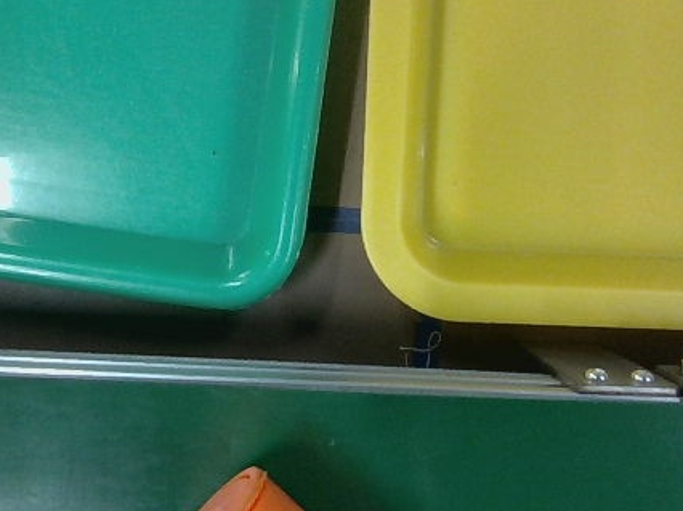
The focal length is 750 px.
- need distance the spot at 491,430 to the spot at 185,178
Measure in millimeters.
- 146 mm
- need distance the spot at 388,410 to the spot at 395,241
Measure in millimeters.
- 63 mm
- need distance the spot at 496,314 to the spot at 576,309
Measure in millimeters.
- 28 mm
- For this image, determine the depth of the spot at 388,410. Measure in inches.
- The depth is 8.9 in.
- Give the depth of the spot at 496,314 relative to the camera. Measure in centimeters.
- 26.3 cm from the camera.
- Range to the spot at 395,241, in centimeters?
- About 26.1 cm from the camera.
